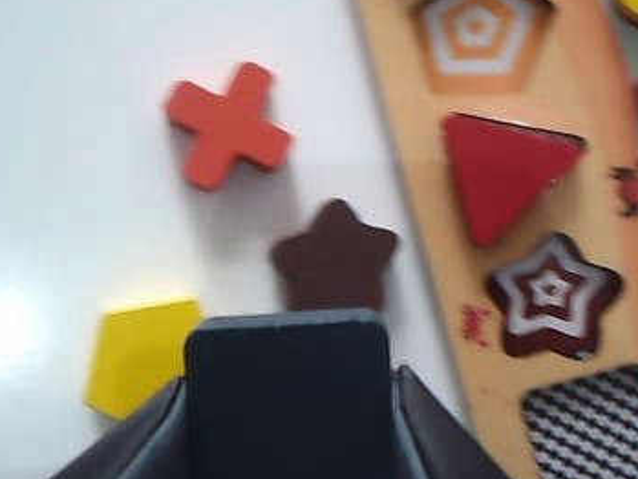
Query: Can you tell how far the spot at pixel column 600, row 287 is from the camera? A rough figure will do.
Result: Roughly 9 in from the viewpoint.
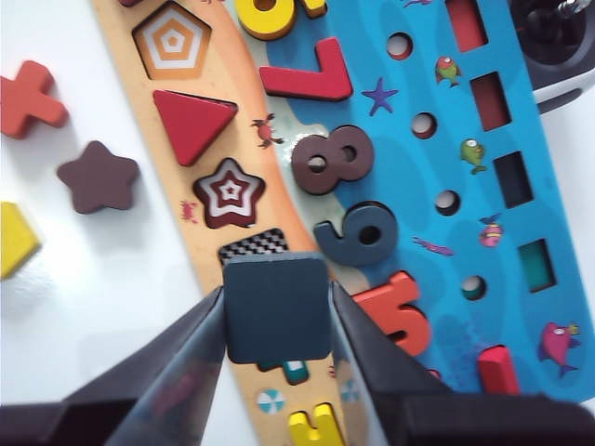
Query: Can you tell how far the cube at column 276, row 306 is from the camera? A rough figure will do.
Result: Roughly 4 in from the viewpoint.
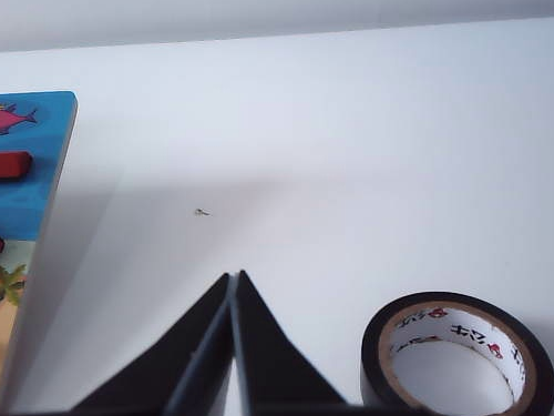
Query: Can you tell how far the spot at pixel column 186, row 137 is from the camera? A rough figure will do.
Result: Roughly 14 in from the viewpoint.
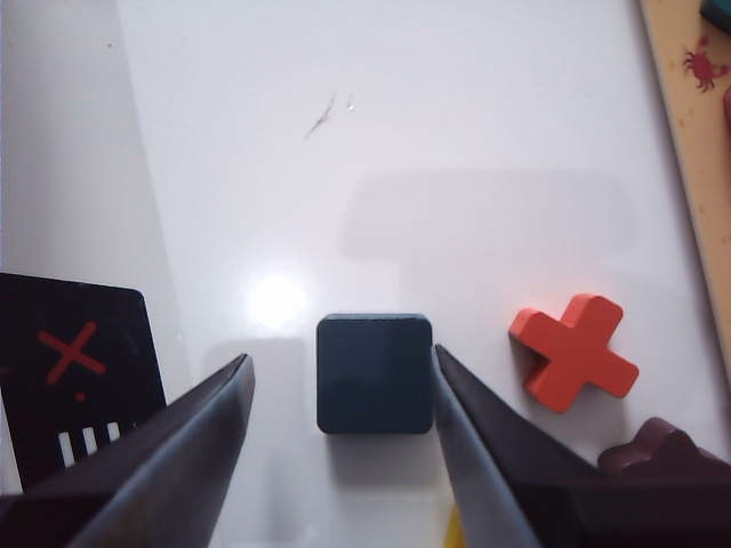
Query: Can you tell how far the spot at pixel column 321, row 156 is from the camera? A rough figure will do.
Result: Roughly 6 in from the viewpoint.
